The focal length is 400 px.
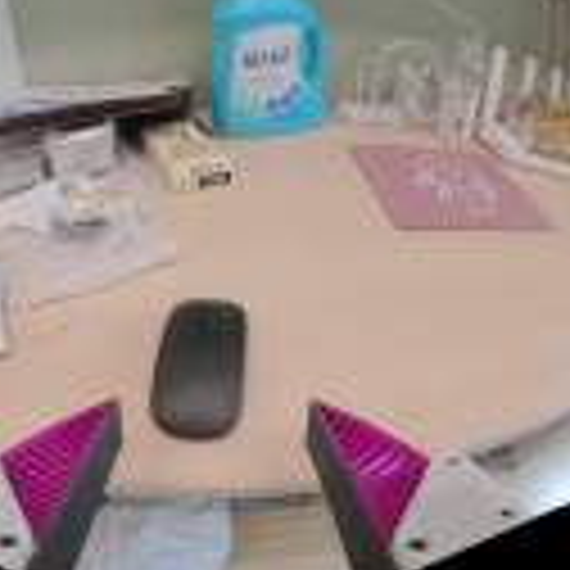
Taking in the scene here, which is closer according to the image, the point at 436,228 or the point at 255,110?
the point at 436,228

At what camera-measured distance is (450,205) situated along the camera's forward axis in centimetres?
44.4

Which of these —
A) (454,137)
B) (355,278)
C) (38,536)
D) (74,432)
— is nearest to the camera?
(38,536)

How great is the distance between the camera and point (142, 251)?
0.324m

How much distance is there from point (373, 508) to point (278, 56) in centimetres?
52.4

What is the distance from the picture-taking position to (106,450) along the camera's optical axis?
123 mm

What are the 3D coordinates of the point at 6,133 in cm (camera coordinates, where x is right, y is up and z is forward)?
(-35.5, 19.8, 39.4)

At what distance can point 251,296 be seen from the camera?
1.044ft

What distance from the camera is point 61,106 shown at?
412mm

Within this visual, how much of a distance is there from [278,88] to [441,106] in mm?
279

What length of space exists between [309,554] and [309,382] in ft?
2.480

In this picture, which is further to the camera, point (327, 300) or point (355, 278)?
point (355, 278)

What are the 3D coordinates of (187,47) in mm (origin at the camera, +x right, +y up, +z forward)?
(-143, 384, 544)

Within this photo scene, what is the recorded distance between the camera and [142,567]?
511 mm

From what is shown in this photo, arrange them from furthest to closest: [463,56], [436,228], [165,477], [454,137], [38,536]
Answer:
1. [454,137]
2. [463,56]
3. [436,228]
4. [165,477]
5. [38,536]

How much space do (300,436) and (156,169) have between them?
35.4 centimetres

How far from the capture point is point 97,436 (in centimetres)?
11.5

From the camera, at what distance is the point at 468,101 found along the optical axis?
0.531 metres

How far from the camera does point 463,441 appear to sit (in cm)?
23.4

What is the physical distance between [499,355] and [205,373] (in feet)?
0.767

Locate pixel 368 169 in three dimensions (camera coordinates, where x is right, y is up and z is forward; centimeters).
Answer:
(11.2, 14.6, 49.1)

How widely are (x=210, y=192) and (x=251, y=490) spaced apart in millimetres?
321

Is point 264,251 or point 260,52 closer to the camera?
point 264,251
